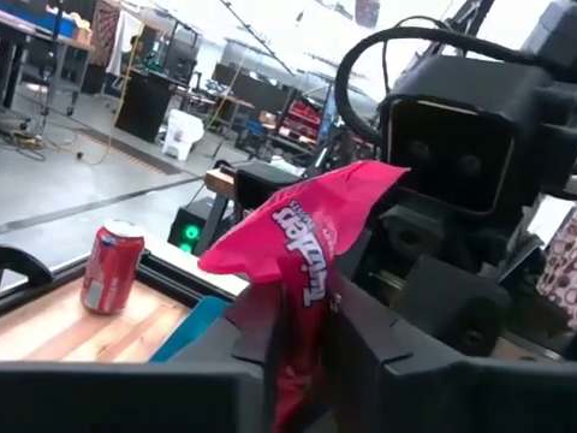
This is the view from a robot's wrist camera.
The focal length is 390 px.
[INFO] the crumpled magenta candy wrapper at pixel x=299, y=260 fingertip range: 0.026 m
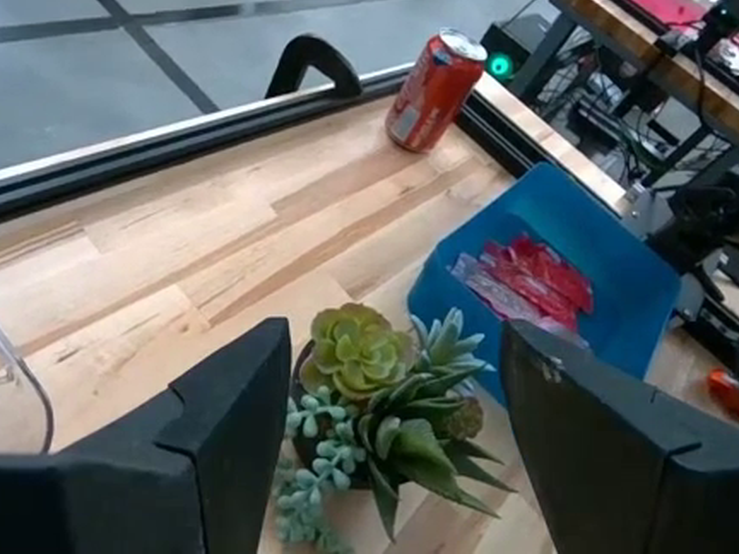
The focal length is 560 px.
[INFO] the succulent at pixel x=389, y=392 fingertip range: 0.203 m
